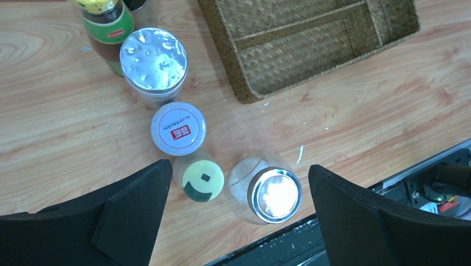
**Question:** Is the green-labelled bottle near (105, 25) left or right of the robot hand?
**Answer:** Left.

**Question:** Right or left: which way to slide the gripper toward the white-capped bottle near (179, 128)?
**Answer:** Left.

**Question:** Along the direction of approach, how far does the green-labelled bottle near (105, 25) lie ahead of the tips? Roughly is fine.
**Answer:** Approx. 106 mm.

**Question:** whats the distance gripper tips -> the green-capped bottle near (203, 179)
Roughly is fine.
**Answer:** Approx. 125 mm.

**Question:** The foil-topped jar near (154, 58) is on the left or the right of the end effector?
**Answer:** Left.

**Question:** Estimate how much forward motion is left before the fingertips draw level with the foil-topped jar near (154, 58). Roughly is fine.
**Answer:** Approx. 102 mm.

